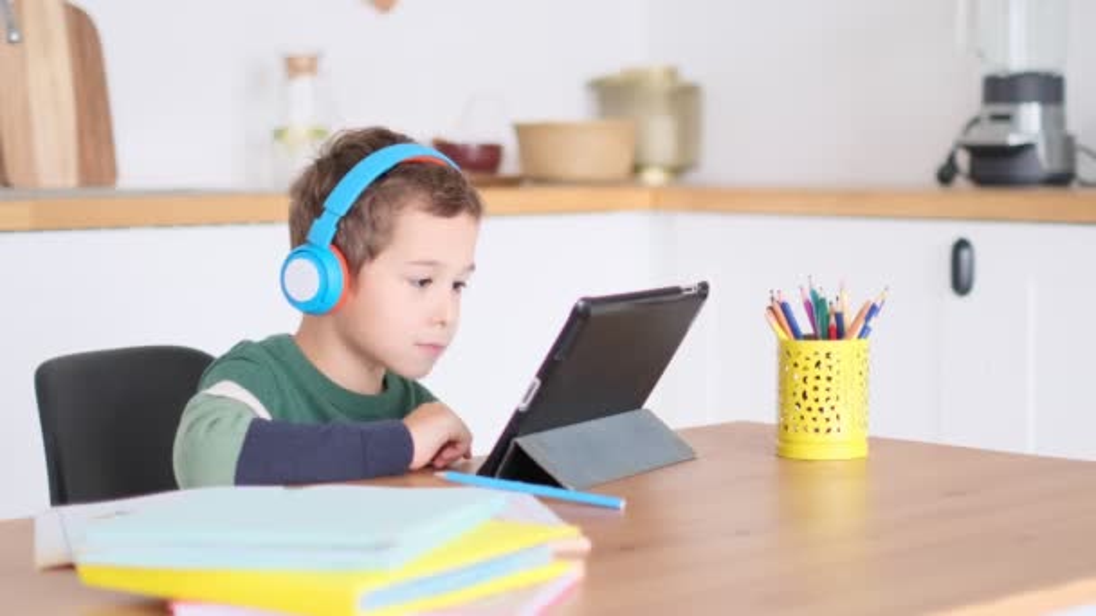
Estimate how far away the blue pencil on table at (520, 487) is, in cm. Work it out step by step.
Edges: (437, 474), (626, 505)
Real size ≈ 15.7 cm
Size in the image = sqrt((626 - 437)^2 + (505 - 474)^2) = 192 px
Focal length ≈ 2490 px
Depth = focal length * real size / size in the image = 2490 * 15.7 / 192 = 203.6 cm
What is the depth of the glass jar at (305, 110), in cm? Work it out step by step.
Edges: (305, 52), (293, 182)
Real size ≈ 21.1 cm
Size in the image = sqrt((305 - 293)^2 + (182 - 52)^2) = 131 px
Depth = focal length * real size / size in the image = 2490 * 21.1 / 131 = 401.1 cm
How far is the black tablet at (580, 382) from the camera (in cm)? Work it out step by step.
Edges: (479, 473), (708, 284)
Real size ≈ 25.6 cm
Size in the image = sqrt((708 - 479)^2 + (473 - 284)^2) = 297 px
Depth = focal length * real size / size in the image = 2490 * 25.6 / 297 = 214.6 cm
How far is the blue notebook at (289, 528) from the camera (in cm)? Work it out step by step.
Edges: (83, 525), (479, 525)
Real size ≈ 26.4 cm
Size in the image = 479 - 83 = 396 px
Depth = focal length * real size / size in the image = 2490 * 26.4 / 396 = 166.0 cm
